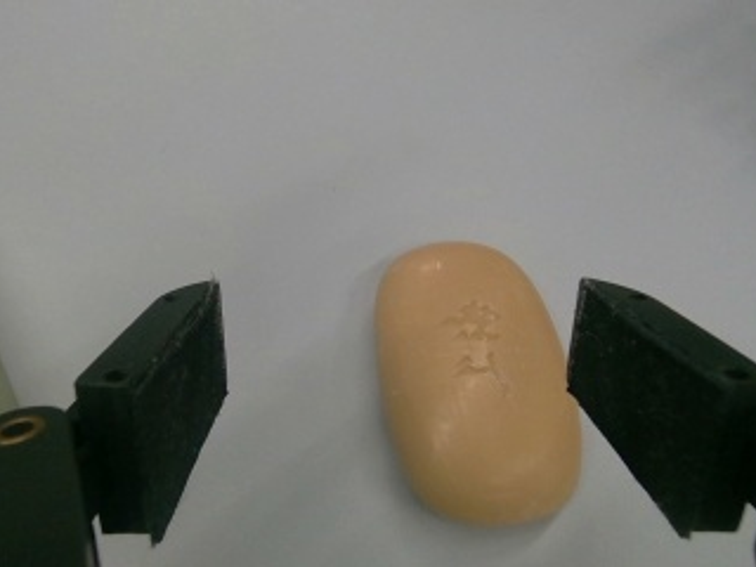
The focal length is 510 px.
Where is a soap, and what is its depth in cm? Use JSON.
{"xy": [480, 381], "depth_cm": 14.6}
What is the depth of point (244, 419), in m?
0.17
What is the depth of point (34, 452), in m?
0.06
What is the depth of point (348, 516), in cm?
15.0
